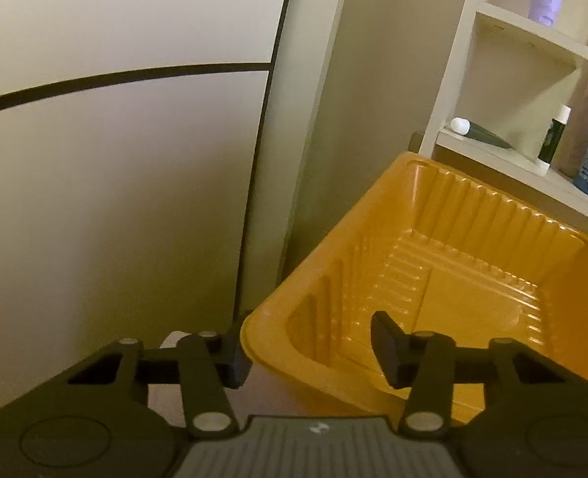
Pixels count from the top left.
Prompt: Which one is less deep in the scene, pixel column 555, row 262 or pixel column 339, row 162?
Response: In the depth comparison of pixel column 555, row 262 and pixel column 339, row 162, the closer one is pixel column 555, row 262.

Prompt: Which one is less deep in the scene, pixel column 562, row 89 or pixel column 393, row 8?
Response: In the depth comparison of pixel column 562, row 89 and pixel column 393, row 8, the closer one is pixel column 562, row 89.

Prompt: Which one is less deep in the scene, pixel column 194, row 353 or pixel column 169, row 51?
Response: In the depth comparison of pixel column 194, row 353 and pixel column 169, row 51, the closer one is pixel column 194, row 353.

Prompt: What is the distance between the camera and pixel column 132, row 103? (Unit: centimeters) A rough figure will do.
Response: Pixel column 132, row 103 lies at roughly 29 cm from the camera.

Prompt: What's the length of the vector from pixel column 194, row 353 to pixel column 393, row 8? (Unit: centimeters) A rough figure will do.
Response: Straight-line distance, pixel column 194, row 353 to pixel column 393, row 8: 43 cm.

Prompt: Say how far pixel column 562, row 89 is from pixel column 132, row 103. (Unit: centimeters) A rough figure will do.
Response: The 3D distance between pixel column 562, row 89 and pixel column 132, row 103 comes to 44 cm.

